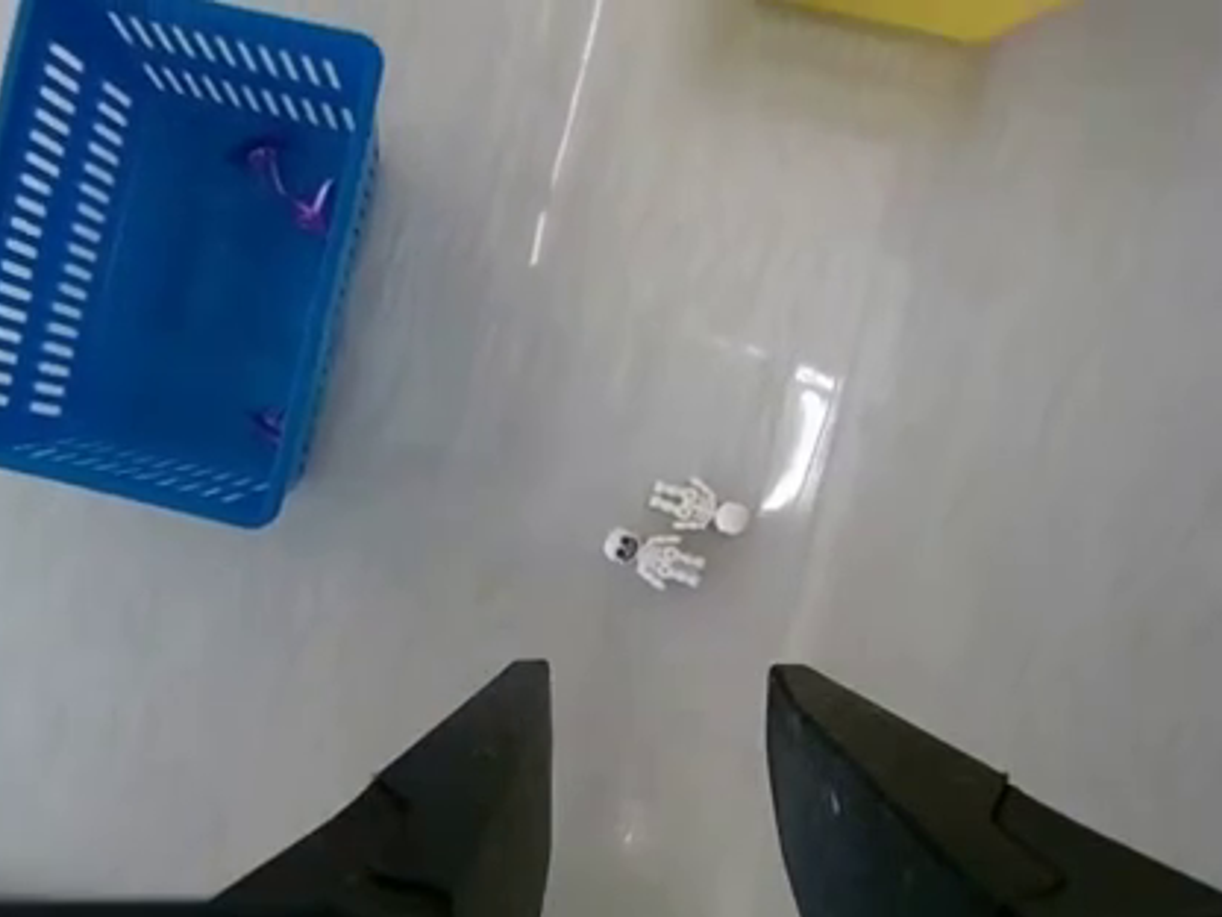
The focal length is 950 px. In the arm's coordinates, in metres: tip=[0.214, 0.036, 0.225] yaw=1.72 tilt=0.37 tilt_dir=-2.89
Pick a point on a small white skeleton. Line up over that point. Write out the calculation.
Small white skeleton: at (656, 556)
Where the gripper would land: (631, 606)
Error right in the image ≈ 0.009 m
Error up in the image ≈ 0.018 m
Image right, in the arm's axes = (cos(yaw), sin(yaw)) = (cos(1.72), sin(1.72)) = (-0.149, 0.989)
Image up, in the arm's axes = (-sin(yaw), cos(yaw)) = (-0.989, -0.149)
Move = error right * image right + error up * image up = 0.009 * (-0.149, 0.989) + 0.018 * (-0.989, -0.149) = (-0.019, 0.006) m
New position = tip + move = (0.214, 0.036) + (-0.019, 0.006) = (0.195, 0.042) m
Length of the move = sqrt((-0.019)^2 + 0.006^2) = 0.01992 m
Lined up to begin with (within 0.02 m)? 0.01992 < 0.02, so yes
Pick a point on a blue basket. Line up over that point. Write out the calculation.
Blue basket: at (151, 289)
Where the gripper would land: (631, 606)
Error right in the image ≈ -0.172 m
Error up in the image ≈ 0.115 m
Image right, in the arm's axes = (cos(yaw), sin(yaw)) = (cos(1.72), sin(1.72)) = (-0.149, 0.989)
Image up, in the arm's axes = (-sin(yaw), cos(yaw)) = (-0.989, -0.149)
Move = error right * image right + error up * image up = -0.172 * (-0.149, 0.989) + 0.115 * (-0.989, -0.149) = (-0.088, -0.187) m
New position = tip + move = (0.214, 0.036) + (-0.088, -0.187) = (0.126, -0.151) m
Length of the move = sqrt((-0.088)^2 + (-0.187)^2) = 0.207 m
Lined up to begin with (within 0.02 m)? 0.207 >= 0.02, so no
